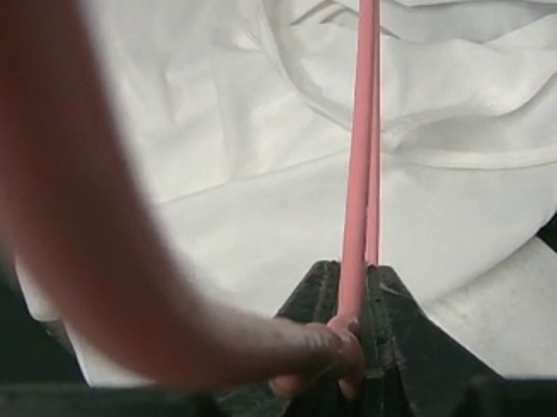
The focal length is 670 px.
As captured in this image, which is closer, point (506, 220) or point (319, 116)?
point (506, 220)

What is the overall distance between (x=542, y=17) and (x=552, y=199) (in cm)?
7.9

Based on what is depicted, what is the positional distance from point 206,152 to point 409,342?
0.858 feet

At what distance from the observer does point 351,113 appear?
1.001 ft

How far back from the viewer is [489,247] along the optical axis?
281mm

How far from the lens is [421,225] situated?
0.294m

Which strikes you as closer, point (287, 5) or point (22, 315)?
point (287, 5)

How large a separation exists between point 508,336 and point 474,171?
7.9 centimetres

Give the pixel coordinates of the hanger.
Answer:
(363,31)

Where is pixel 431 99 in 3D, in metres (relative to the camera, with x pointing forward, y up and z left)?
(0.282, 0.047, -0.066)

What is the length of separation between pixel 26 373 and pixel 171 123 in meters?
0.170

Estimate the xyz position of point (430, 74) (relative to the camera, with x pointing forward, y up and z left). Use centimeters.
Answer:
(28.3, 5.8, -6.6)

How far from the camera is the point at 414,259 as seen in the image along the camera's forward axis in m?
0.295

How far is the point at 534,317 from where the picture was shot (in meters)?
0.295

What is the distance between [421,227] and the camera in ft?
0.965

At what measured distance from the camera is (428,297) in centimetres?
29.4

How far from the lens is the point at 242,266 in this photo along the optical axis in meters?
0.321

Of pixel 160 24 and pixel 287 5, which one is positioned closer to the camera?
pixel 287 5
